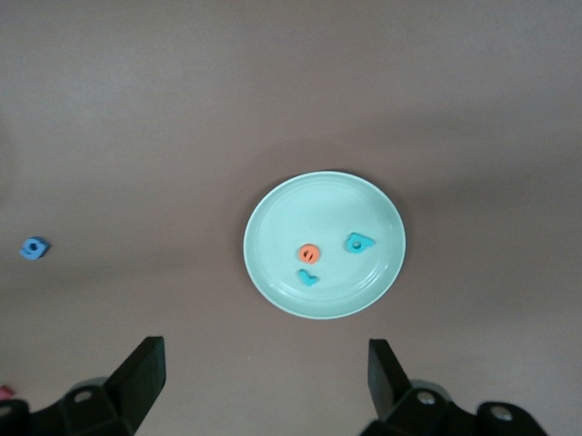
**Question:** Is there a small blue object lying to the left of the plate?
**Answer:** Yes, a small blue object lies on the surface to the left of the plate.

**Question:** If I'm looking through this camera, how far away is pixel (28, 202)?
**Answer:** 0.441 m.

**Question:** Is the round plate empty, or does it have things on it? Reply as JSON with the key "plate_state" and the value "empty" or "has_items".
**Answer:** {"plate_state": "has_items"}

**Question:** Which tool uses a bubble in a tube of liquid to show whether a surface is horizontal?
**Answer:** A spirit level

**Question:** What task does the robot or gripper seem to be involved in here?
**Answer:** It seems to be gathering small colourful pieces onto a plate.

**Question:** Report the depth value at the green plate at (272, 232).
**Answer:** 0.444 m.

